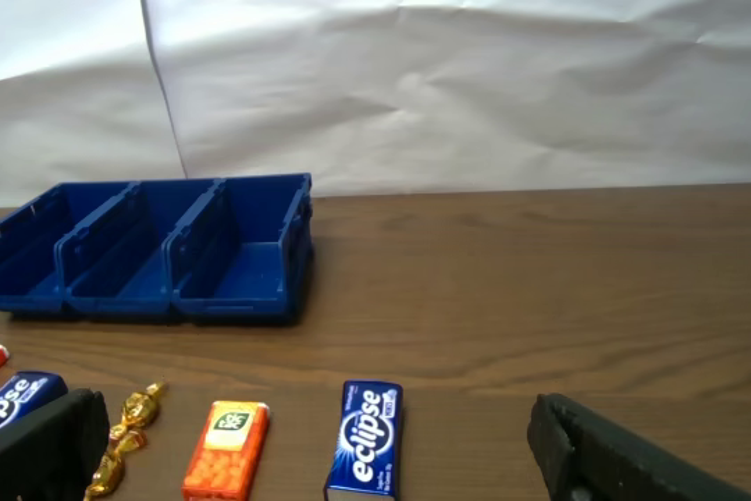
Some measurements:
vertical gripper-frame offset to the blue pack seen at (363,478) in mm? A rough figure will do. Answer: 144 mm down
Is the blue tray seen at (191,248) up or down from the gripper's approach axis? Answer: down
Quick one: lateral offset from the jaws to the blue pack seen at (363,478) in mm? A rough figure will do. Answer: 20 mm to the right
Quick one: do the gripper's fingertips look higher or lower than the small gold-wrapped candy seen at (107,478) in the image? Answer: higher
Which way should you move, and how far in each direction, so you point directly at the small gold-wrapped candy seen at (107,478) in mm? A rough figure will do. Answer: 42 mm to the left; 7 mm down
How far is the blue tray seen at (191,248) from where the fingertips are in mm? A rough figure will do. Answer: roughly 327 mm
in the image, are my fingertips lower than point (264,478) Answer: no
